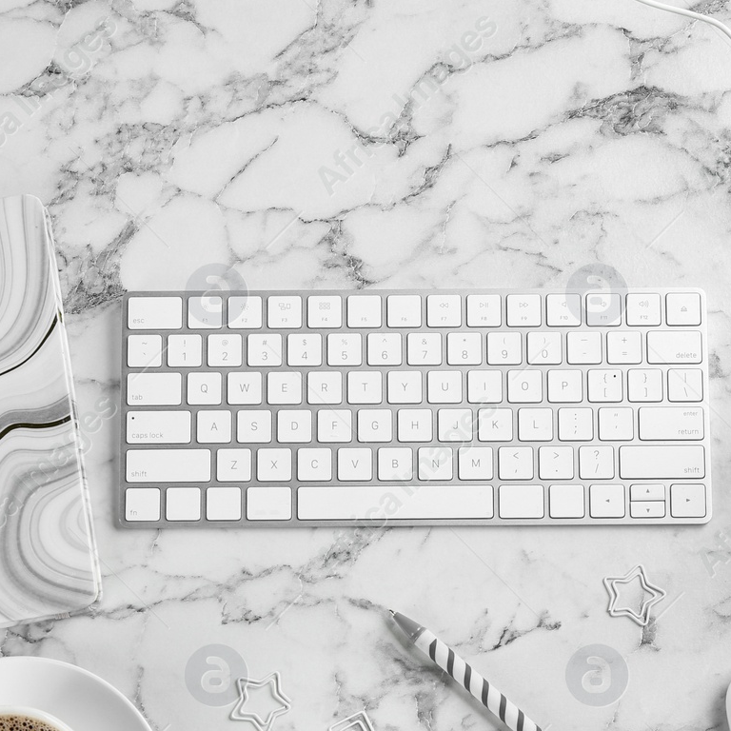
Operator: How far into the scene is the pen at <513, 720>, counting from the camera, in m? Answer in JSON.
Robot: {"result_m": 0.543}
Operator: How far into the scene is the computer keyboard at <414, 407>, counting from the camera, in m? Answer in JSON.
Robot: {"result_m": 0.556}
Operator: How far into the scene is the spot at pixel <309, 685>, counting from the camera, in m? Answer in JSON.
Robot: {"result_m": 0.553}
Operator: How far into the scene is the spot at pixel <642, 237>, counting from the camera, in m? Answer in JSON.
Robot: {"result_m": 0.575}
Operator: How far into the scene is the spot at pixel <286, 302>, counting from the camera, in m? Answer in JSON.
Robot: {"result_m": 0.560}
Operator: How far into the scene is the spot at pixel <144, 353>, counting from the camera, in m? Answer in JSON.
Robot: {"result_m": 0.556}
